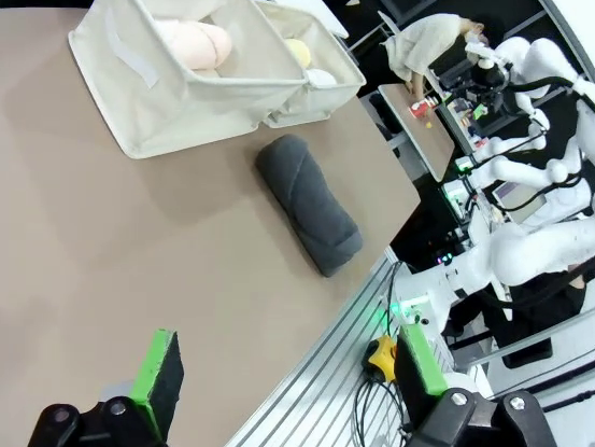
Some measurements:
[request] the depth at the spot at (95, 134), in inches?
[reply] 16 inches.
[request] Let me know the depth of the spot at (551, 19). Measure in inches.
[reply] 127 inches.
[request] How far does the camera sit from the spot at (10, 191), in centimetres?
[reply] 30 centimetres.
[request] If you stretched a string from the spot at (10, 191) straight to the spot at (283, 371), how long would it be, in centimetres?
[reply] 37 centimetres.
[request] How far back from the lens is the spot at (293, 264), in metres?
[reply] 0.56 metres.
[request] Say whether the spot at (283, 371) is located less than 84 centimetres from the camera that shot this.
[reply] Yep.
